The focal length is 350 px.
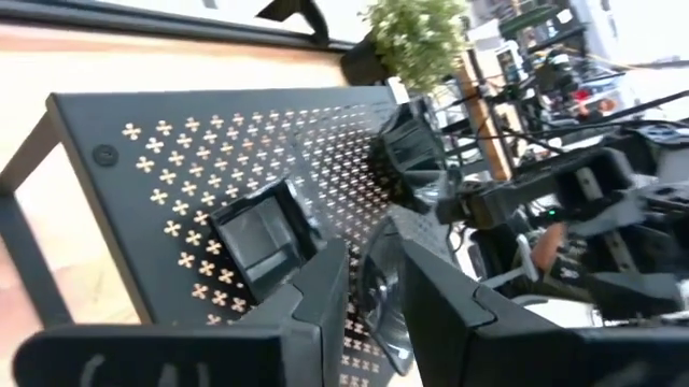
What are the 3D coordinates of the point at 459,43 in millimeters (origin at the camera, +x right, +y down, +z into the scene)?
(176, -241, 546)

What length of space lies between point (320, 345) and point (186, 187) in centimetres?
14.6

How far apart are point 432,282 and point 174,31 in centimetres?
39.5

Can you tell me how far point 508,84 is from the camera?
5.608ft

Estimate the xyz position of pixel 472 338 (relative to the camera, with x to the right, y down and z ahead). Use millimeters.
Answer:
(21, 24, 59)

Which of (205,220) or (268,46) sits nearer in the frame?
(205,220)

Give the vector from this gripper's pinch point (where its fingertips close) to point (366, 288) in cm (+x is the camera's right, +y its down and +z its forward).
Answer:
(0.3, 4.2, 12.2)

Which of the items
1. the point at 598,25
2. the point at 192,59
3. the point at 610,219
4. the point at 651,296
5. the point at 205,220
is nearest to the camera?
the point at 205,220

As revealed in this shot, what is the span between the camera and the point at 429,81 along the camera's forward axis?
0.579 meters

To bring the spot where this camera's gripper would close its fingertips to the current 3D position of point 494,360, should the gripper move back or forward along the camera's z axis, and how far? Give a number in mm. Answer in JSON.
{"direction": "back", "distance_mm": 57}

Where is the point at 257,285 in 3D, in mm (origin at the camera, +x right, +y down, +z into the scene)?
(-48, 48, 188)

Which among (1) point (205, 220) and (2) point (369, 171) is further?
(2) point (369, 171)

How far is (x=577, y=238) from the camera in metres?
0.282

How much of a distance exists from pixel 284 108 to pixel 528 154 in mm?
1992

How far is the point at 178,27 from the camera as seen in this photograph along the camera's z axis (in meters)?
0.358

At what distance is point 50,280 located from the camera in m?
0.240

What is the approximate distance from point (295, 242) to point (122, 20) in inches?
10.70

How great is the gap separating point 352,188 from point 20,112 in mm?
252

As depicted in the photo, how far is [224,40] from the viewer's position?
426 mm

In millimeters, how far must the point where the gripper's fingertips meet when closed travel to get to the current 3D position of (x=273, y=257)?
108

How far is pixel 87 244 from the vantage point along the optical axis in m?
0.263

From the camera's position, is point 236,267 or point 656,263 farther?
point 656,263

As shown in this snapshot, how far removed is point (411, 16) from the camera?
509 mm

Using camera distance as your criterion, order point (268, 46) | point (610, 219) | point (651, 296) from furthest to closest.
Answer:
1. point (268, 46)
2. point (610, 219)
3. point (651, 296)

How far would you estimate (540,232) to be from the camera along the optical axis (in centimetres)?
187.5

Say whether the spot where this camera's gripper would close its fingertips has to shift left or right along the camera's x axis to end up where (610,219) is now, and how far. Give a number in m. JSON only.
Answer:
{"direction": "right", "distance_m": 0.212}
